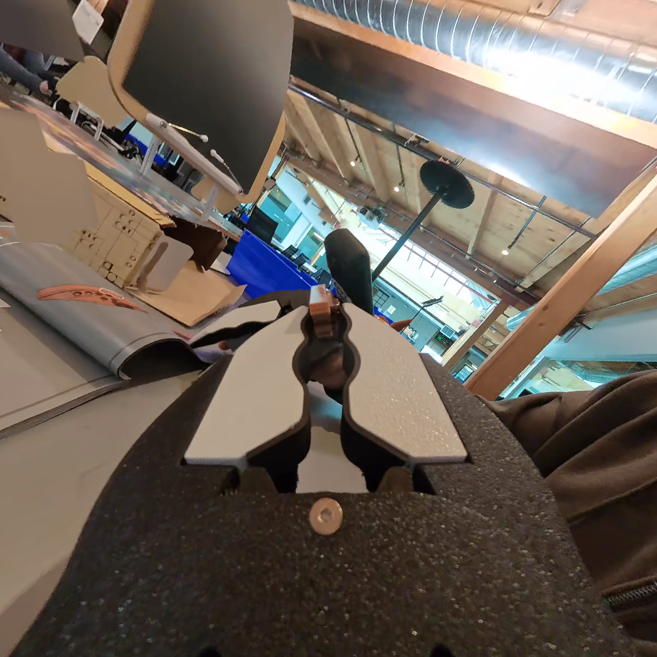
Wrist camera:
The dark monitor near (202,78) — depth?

Around 18.7 inches.

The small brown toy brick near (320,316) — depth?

Around 4.7 inches.

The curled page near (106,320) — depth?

Around 6.5 inches.

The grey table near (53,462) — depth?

Around 4.8 inches.

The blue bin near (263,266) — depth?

Around 22.7 inches.

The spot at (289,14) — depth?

Around 24.4 inches.

